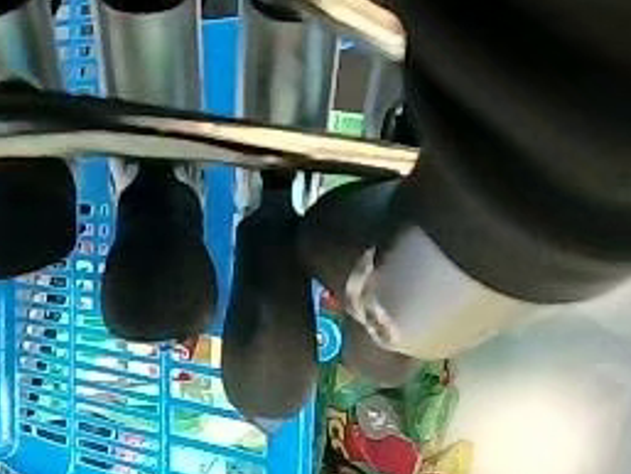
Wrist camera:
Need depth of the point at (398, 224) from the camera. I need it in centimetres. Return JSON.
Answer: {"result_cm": 10.1}
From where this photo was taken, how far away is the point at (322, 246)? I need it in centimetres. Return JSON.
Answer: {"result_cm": 12.3}
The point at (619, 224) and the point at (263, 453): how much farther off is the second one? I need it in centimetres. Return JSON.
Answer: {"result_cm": 28.5}
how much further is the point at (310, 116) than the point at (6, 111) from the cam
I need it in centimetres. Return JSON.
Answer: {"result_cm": 4.9}
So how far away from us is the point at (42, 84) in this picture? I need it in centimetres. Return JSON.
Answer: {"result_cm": 12.8}
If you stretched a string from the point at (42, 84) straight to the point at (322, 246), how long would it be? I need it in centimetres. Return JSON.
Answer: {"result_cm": 5.4}
